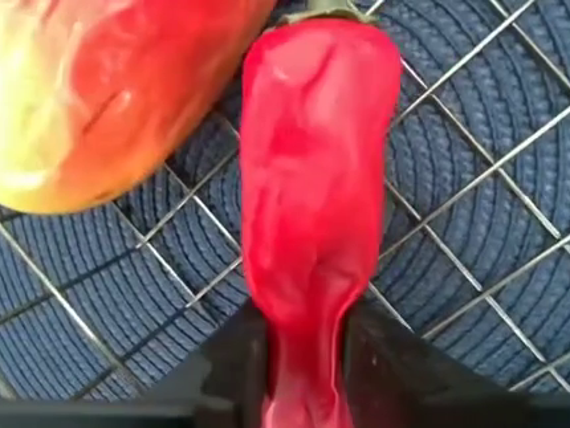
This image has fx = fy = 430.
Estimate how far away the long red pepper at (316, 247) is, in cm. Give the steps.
Physical span ≈ 2.9 cm
Edges: (242, 244), (378, 250)
Apparent span = √((378 - 242)² + (250 - 244)²) = 136 px
Depth = focal length × physical span / apparent span = 430 × 2.9 / 136 = 9.2 cm
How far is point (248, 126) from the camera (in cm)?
9.0
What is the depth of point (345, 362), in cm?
9.3
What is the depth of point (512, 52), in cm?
11.5
